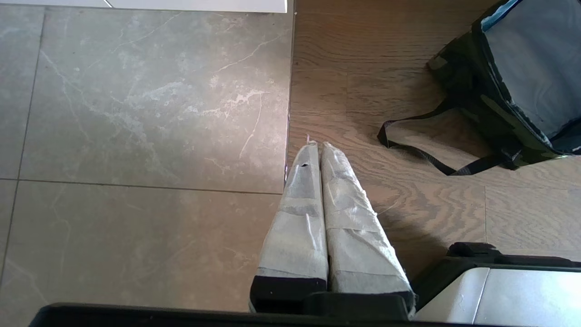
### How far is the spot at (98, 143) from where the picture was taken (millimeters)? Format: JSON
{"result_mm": 663}

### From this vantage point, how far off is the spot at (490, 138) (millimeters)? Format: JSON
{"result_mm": 612}

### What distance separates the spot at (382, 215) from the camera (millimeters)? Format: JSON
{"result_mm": 638}

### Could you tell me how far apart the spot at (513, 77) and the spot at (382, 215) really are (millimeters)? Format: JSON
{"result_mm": 433}

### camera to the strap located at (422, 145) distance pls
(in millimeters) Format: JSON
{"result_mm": 654}

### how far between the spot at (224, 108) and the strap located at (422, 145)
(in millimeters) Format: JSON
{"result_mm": 456}

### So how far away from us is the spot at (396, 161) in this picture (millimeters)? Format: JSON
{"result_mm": 651}

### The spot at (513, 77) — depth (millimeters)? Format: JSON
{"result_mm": 658}

